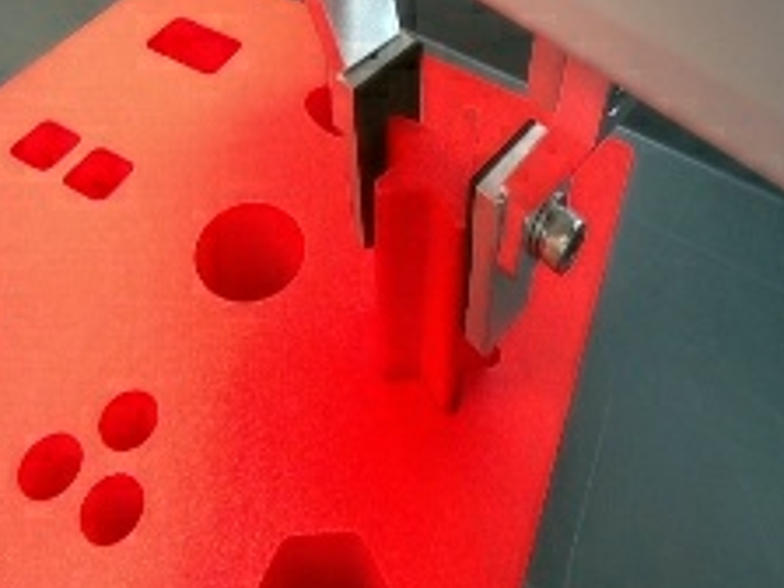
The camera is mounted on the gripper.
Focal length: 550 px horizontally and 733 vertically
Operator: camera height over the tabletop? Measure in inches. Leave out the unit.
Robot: 7.3
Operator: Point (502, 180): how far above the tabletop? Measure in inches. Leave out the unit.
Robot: 4.4
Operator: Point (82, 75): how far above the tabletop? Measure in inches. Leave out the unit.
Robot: 1.9
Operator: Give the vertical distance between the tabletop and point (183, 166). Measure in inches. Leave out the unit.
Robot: 2.0
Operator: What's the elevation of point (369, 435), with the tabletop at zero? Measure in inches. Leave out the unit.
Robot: 2.0
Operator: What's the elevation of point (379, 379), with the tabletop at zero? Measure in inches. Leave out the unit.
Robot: 2.1
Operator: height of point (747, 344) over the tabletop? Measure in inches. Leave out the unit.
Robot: 0.0
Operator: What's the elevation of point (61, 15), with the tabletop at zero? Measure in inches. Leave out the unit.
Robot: 0.0
